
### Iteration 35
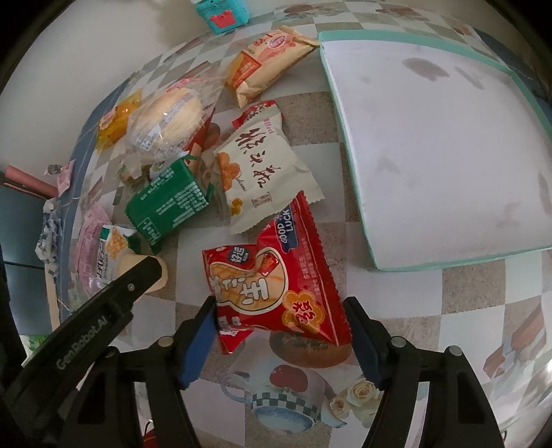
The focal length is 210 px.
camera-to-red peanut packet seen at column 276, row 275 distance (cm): 9.5
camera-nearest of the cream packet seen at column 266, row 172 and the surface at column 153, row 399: surface at column 153, row 399
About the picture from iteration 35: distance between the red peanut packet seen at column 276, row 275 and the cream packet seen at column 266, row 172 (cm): 7.1

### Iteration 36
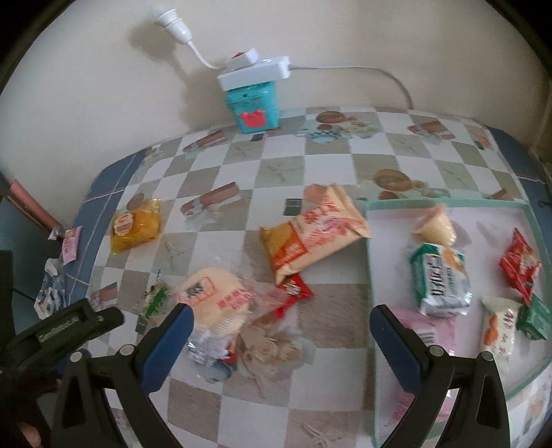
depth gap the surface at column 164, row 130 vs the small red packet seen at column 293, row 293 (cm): 21.7
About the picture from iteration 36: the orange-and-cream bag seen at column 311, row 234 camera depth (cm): 17.9
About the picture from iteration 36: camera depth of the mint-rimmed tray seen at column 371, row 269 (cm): 16.4

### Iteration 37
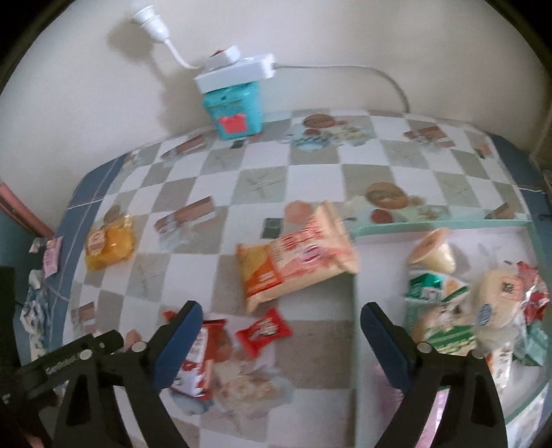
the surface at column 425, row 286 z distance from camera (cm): 13.7
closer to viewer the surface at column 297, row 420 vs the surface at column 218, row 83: surface at column 297, row 420
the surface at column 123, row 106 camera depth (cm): 28.6
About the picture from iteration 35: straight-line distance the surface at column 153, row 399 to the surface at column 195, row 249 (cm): 12.8
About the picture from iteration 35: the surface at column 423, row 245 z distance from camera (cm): 11.3
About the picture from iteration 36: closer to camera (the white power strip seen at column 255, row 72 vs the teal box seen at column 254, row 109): white power strip
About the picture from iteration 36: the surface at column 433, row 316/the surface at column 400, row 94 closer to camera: surface at column 433, row 316
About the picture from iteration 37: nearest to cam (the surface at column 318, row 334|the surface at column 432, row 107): surface at column 318, row 334
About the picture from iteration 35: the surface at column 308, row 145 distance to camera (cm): 14.6
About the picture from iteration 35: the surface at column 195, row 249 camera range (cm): 15.9
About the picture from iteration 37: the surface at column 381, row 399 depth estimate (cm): 12.6
